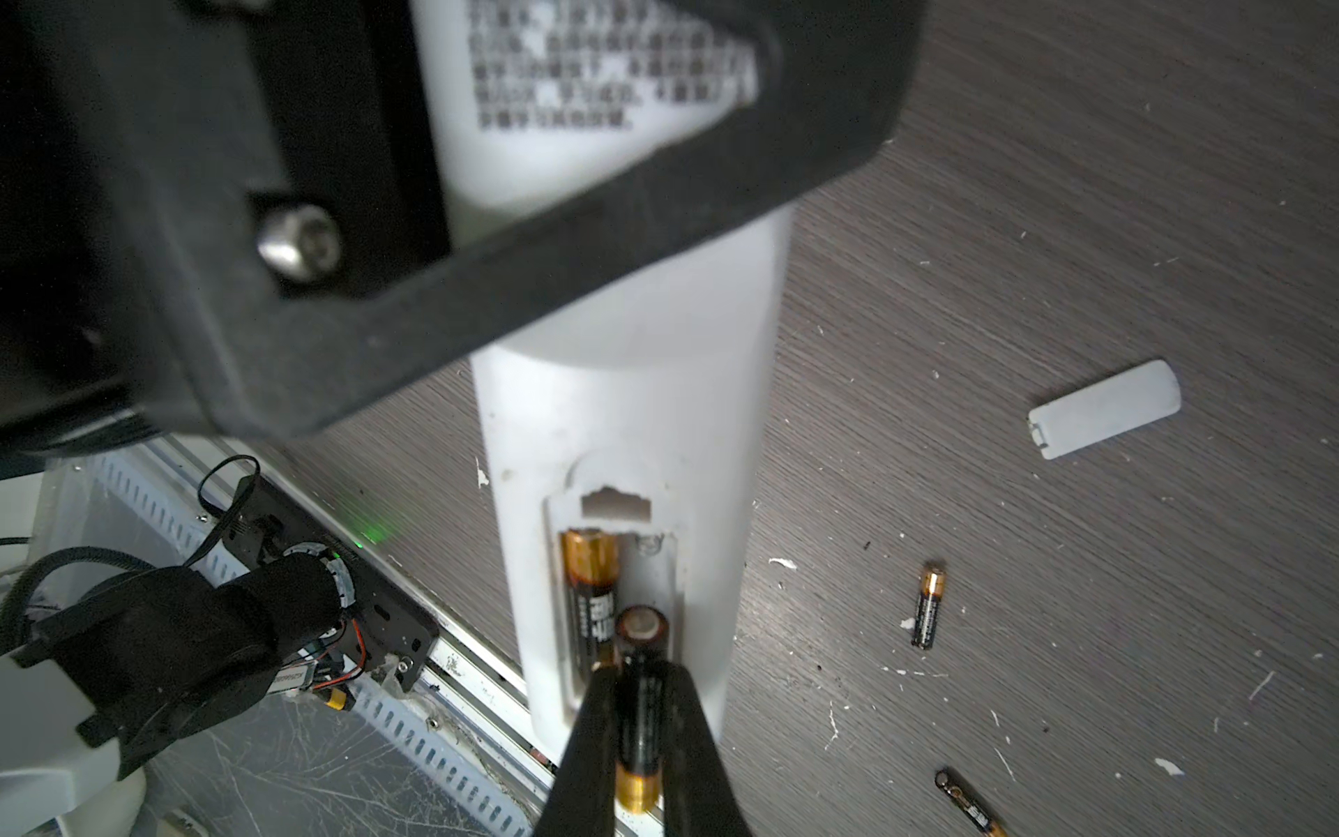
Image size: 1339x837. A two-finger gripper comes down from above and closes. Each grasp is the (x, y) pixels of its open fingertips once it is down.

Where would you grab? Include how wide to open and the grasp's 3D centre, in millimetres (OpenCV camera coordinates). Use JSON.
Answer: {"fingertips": [[893, 600], [955, 612]], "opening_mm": 31, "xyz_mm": [159, 95, 262]}

